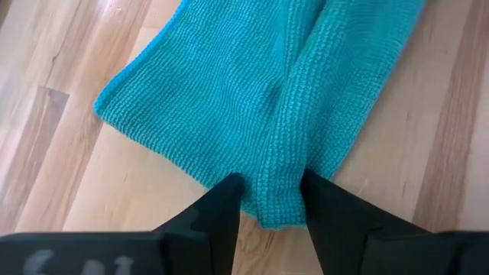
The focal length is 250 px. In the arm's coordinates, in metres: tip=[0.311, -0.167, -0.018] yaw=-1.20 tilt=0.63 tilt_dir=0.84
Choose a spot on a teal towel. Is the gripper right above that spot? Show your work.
Teal towel: pixel (252, 92)
Where the gripper would land: (269, 183)
Offset right in the picture: about -0.006 m
Offset up in the picture: about 0.041 m
Picture right, in the arm's axes = (cos(yaw), sin(yaw)) = (cos(-1.20), sin(-1.20)) = (0.362, -0.932)
Picture up, in the arm's axes = (-sin(yaw), cos(yaw)) = (0.932, 0.362)
Move = offset right * picture right + offset up * picture up = -0.006 * (0.362, -0.932) + 0.041 * (0.932, 0.362) = (0.036, 0.020) m
Goal = tip + move = (0.311, -0.167) + (0.036, 0.020) = (0.347, -0.147) m
Length of the move = sqrt(0.036^2 + 0.020^2) = 0.041 m
Lined up (within 0.02 m)? 0.041 >= 0.02, so no
